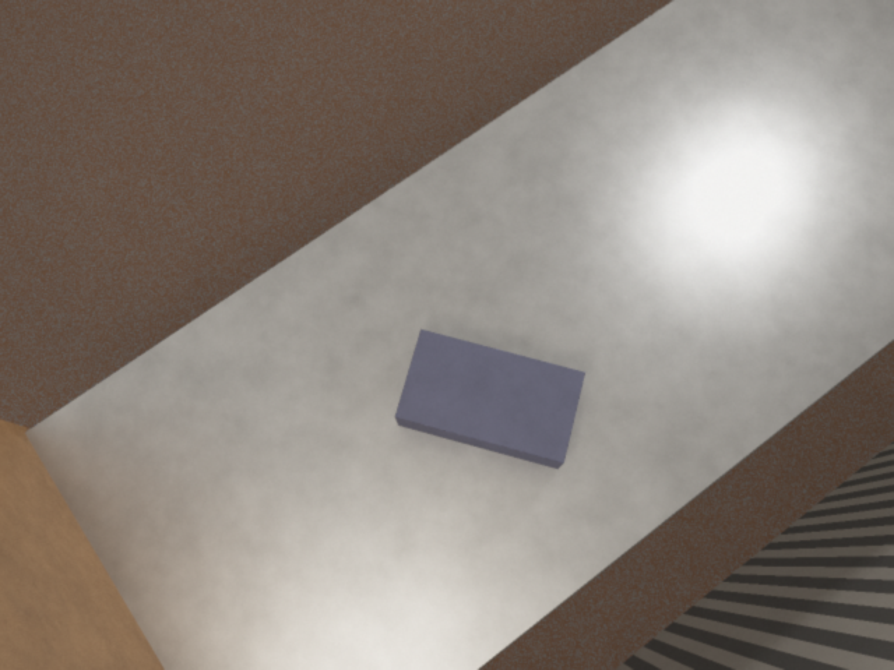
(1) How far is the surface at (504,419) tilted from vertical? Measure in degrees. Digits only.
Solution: 90
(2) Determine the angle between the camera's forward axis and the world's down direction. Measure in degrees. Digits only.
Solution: 16
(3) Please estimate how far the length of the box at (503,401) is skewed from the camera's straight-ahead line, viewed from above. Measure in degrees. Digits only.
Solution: 72
